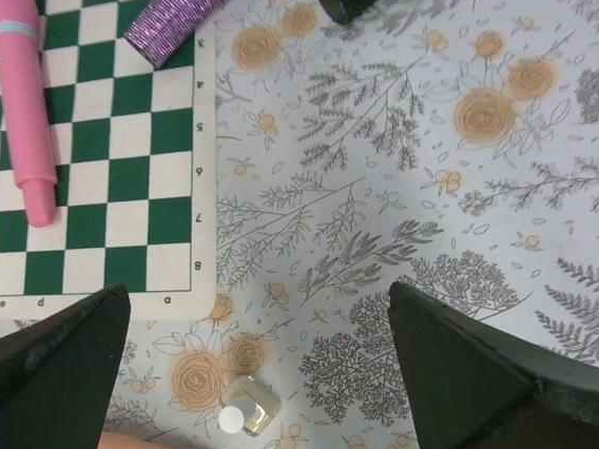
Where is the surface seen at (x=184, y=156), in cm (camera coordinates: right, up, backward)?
(-9.3, 5.5, -36.2)

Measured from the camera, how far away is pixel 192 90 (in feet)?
1.221

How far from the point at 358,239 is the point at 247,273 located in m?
0.085

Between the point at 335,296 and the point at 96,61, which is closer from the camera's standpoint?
the point at 335,296

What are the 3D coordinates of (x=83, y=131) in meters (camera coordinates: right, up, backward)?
(-0.186, 0.081, -0.379)

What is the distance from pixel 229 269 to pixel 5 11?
293 millimetres

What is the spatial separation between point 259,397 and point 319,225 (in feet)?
0.418

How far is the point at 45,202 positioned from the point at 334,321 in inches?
9.68

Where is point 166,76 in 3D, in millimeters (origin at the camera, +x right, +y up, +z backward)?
(-113, 125, -378)

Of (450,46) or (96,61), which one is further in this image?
(96,61)

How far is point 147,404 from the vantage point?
0.329m

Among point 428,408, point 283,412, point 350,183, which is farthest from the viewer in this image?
point 350,183

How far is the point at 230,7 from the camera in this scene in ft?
1.253

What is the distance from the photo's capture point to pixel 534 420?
0.240ft

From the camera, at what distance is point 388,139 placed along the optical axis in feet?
1.124

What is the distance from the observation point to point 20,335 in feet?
0.308

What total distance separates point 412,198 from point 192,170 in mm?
169

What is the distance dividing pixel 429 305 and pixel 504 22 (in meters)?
0.303

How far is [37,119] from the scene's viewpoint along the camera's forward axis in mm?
360

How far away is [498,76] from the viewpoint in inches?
13.42

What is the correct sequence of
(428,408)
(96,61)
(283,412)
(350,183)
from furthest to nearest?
(96,61)
(350,183)
(283,412)
(428,408)

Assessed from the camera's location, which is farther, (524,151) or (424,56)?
(424,56)

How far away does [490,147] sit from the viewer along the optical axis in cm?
33.2
